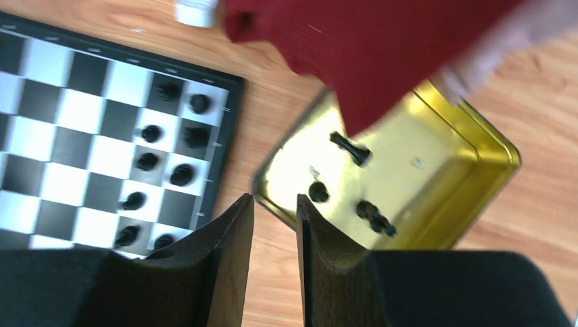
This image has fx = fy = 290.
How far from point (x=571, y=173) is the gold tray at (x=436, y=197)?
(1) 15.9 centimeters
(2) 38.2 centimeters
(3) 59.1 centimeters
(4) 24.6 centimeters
1
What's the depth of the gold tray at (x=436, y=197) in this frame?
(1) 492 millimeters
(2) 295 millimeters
2
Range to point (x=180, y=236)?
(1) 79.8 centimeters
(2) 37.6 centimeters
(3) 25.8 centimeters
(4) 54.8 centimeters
3
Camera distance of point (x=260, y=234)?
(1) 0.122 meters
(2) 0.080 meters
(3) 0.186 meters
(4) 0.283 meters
4
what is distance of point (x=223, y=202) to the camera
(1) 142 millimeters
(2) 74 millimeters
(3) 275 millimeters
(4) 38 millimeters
3
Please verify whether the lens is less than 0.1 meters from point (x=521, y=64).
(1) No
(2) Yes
1
